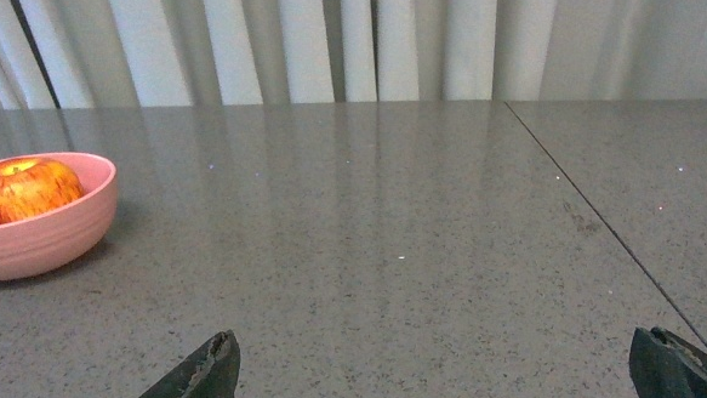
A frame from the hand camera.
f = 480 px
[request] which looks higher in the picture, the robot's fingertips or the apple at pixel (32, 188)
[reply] The apple at pixel (32, 188)
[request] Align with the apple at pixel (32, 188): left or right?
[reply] Left
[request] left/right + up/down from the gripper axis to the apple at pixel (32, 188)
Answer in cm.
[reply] Left 24.3 cm, down 6.6 cm
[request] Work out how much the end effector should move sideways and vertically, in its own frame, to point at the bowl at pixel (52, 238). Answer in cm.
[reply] Left 21.3 cm, down 8.3 cm
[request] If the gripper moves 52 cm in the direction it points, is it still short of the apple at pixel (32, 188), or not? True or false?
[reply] False
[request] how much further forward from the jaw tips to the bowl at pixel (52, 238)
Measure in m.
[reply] 0.180 m
